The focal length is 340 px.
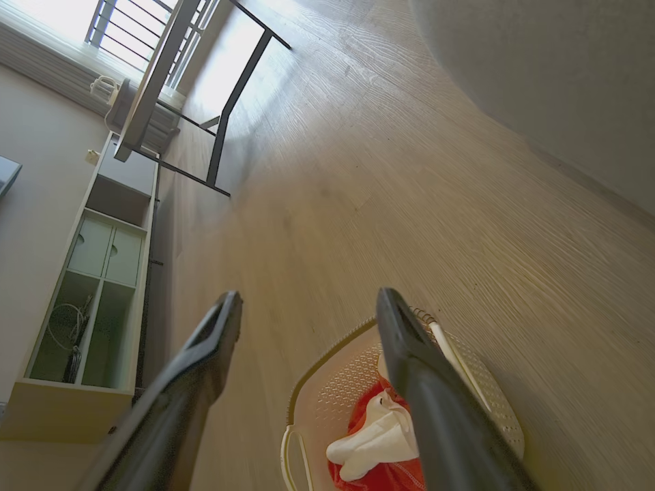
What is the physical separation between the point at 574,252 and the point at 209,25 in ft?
10.889

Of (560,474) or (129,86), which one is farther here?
(129,86)

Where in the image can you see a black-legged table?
(156,72)

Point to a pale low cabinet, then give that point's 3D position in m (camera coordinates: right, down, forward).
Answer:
[89,306], at (-1.051, 0.270, 1.410)

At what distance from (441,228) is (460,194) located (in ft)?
0.219

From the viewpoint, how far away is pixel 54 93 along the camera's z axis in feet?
8.832

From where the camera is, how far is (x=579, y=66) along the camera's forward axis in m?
0.205

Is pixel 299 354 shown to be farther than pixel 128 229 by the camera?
No

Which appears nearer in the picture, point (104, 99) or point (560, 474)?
point (560, 474)

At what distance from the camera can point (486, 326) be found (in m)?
0.499

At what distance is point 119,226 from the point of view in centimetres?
170.2

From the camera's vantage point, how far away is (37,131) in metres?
2.260

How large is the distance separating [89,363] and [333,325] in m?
1.334

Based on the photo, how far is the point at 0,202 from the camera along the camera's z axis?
5.617ft

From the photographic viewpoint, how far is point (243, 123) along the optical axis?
5.404ft

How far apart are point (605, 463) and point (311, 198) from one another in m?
0.784

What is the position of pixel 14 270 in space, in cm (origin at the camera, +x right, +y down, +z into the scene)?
(-153.9, 12.4, 152.8)

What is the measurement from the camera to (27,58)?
8.079 feet

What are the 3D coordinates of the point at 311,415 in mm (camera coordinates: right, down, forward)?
(-24, 254, 502)
